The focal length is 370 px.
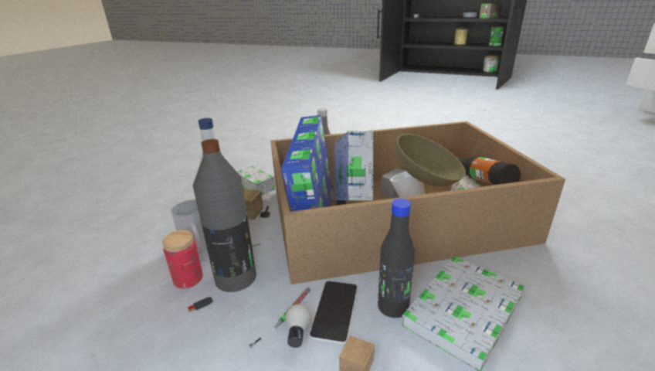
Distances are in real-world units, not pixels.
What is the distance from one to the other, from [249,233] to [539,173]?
66.0 centimetres

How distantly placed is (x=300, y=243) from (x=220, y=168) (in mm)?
210

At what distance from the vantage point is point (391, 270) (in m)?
0.634

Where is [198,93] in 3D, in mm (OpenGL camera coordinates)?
(-782, 558, -2231)

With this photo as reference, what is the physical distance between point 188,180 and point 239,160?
0.204 m

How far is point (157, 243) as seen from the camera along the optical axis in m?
0.910

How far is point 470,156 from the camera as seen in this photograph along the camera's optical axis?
1.116m

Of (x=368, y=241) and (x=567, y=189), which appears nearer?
(x=368, y=241)

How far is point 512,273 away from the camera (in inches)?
30.65

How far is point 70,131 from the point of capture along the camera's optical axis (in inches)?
66.10

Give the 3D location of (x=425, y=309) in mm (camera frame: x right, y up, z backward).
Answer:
(177, -223, -665)

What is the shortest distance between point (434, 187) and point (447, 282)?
0.439 m

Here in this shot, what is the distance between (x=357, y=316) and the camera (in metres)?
0.691

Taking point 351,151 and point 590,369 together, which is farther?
point 351,151

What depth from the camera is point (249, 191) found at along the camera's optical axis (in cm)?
100.8

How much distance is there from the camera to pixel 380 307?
0.695 meters
